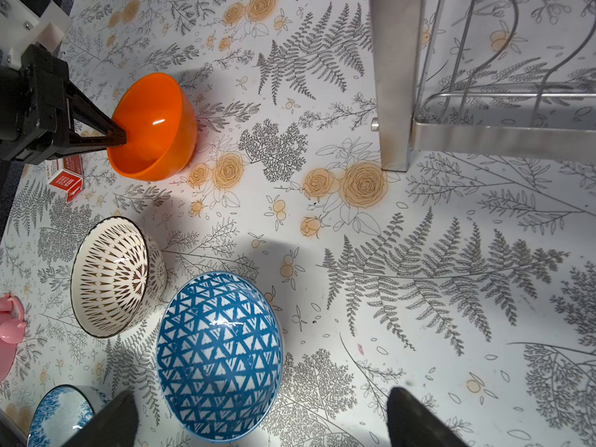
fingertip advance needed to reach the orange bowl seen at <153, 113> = 30 cm
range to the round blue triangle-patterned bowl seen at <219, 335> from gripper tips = 17 cm
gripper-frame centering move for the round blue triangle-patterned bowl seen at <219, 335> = left: 4 cm / down: 10 cm
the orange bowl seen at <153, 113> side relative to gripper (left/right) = left
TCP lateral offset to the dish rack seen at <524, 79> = right: 20 cm
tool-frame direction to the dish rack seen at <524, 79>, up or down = up
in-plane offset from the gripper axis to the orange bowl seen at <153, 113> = left: 13 cm / up: 7 cm
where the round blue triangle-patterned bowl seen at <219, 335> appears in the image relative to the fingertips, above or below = above
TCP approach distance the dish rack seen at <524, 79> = 18 cm
